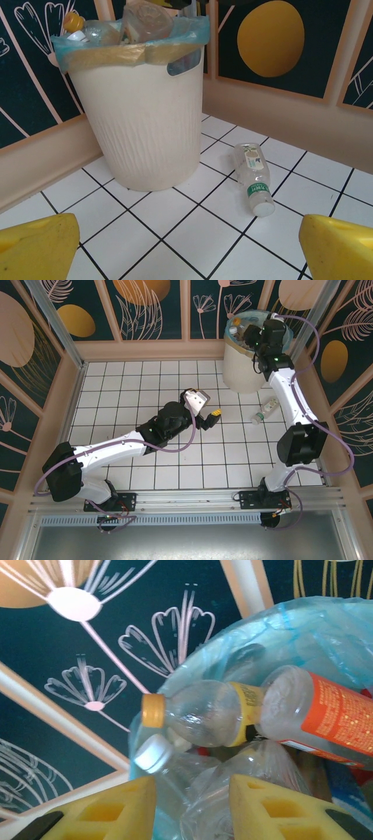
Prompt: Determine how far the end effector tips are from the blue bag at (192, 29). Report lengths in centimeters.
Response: 32.5

